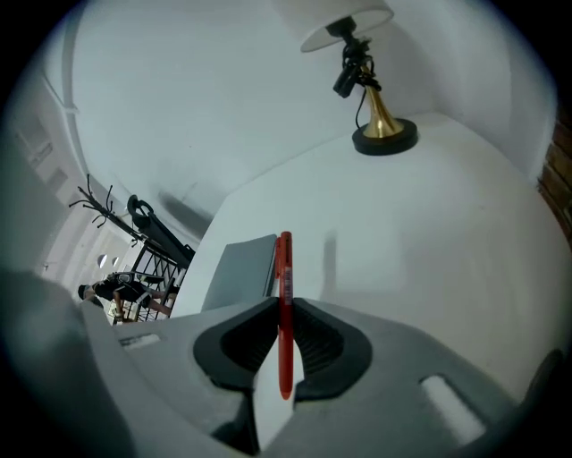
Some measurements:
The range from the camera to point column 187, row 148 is 0.428 m.
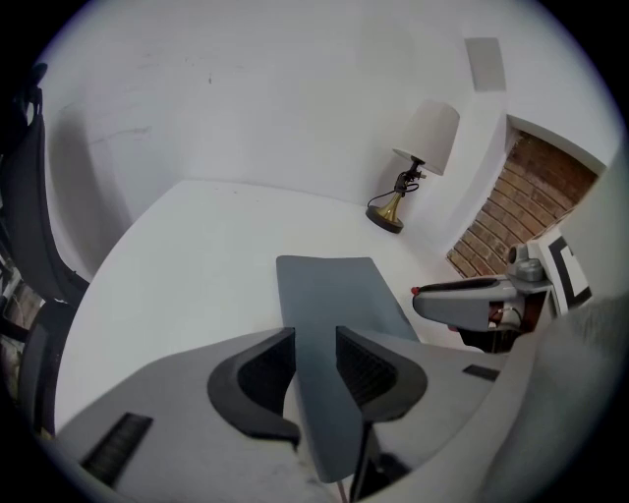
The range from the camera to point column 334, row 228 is 0.320 m.
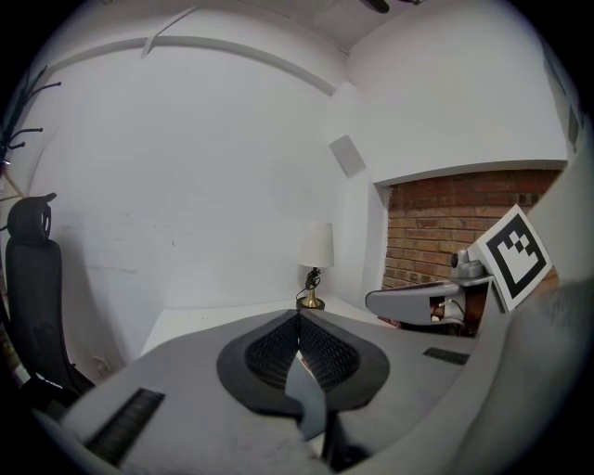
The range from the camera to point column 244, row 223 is 0.563 m.
